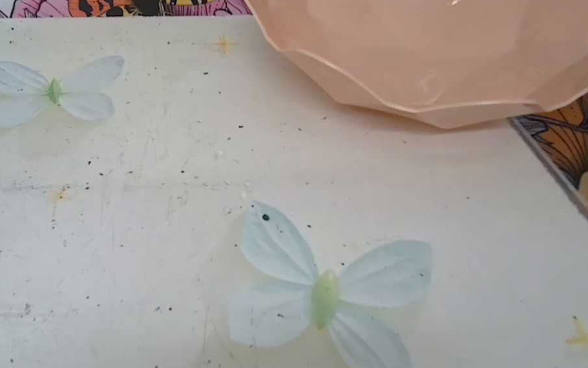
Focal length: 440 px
**Let me know the depth of the peach-pink scalloped bowl seen at x=424, y=72. I need it in centimeters.**
37.1

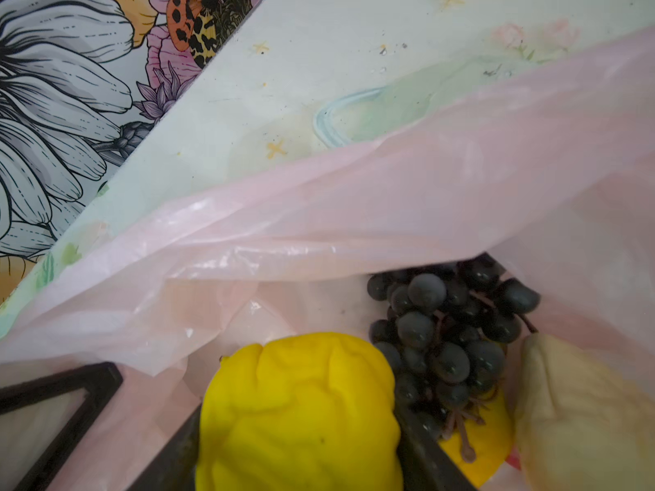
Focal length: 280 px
**Let me know the depth of the bumpy yellow fruit seen at x=299, y=408. I need it in centimeters.**
6.9

